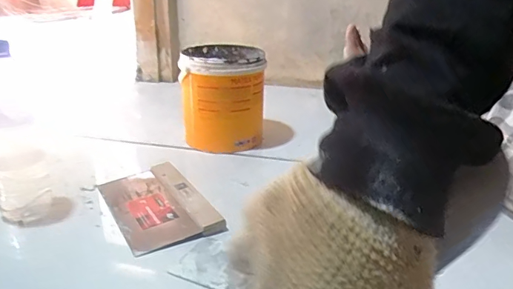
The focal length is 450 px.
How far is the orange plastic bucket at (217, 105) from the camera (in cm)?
83.8
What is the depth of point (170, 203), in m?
0.607
